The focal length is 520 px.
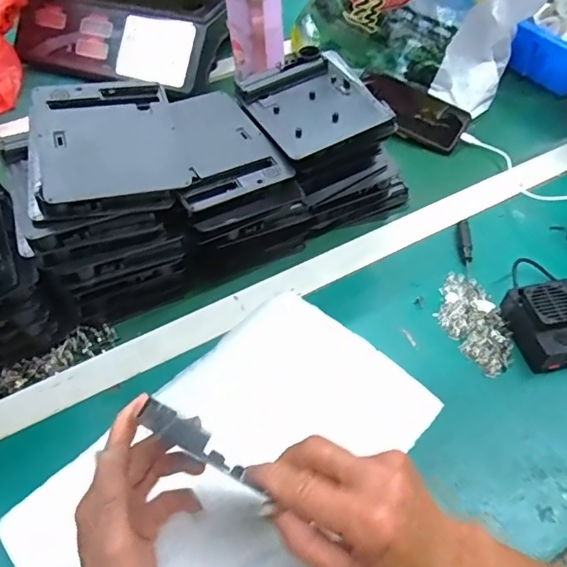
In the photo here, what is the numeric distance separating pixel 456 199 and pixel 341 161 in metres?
0.20

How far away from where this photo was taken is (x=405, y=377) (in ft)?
1.54

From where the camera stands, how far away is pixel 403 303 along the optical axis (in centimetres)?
52.4

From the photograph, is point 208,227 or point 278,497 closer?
point 278,497

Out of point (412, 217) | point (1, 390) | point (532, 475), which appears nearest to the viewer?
point (532, 475)

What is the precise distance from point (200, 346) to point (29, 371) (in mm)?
161

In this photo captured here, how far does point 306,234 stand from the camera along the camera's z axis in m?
0.59

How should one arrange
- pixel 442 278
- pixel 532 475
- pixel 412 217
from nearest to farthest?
pixel 532 475 < pixel 442 278 < pixel 412 217

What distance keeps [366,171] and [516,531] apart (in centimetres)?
36.3

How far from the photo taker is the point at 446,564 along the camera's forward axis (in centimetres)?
27.9

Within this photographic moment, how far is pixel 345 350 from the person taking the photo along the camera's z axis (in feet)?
1.61

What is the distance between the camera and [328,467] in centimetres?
28.2

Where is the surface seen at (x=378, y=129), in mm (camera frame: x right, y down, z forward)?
(94, -153, 516)

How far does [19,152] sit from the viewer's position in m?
0.44

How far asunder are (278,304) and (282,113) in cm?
18.9

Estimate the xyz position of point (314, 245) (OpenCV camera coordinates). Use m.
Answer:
(0.036, -0.045, 0.602)

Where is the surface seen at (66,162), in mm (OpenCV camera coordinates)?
(-173, -96, 414)

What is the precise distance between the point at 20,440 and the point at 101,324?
129 mm

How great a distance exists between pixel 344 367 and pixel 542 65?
582mm

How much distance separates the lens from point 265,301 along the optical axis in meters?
0.53

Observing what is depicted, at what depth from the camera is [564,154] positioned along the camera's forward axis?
705 millimetres

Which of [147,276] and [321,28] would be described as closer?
[147,276]

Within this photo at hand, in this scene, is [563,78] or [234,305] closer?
[234,305]
